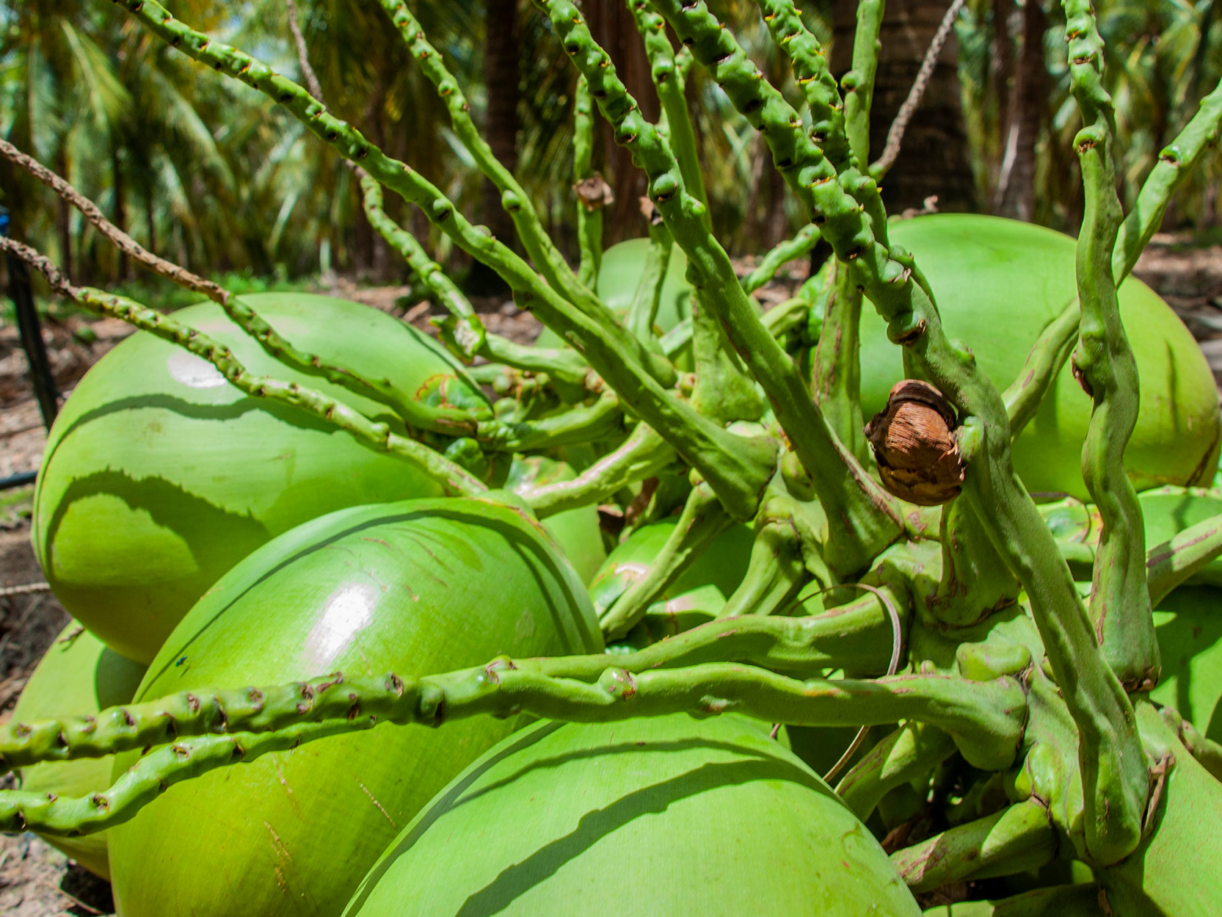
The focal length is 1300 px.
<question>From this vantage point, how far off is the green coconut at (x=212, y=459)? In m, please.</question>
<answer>0.58 m</answer>
